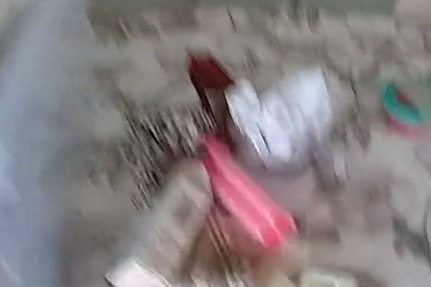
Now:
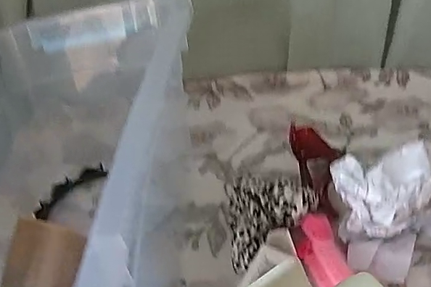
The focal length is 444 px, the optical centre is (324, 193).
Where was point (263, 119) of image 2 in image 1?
[169, 56]
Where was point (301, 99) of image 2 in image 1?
[209, 38]
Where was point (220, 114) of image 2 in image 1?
[127, 52]
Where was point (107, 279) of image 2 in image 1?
out of view
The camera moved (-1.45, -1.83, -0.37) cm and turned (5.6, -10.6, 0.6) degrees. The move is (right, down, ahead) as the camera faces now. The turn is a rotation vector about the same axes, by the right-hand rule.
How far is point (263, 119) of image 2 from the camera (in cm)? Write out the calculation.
Match in image 1: (169, 56)
Lens distortion: too large to triangulate
Estimated depth ≈ 45.5 cm
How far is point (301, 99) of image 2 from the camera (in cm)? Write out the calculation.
Match in image 1: (209, 38)
Lens distortion: too large to triangulate
Estimated depth ≈ 47.7 cm
